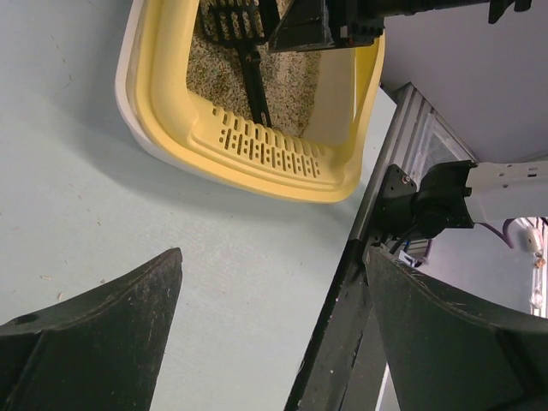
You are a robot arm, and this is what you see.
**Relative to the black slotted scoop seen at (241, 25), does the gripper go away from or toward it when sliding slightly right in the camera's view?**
away from

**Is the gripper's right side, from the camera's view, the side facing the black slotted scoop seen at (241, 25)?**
no

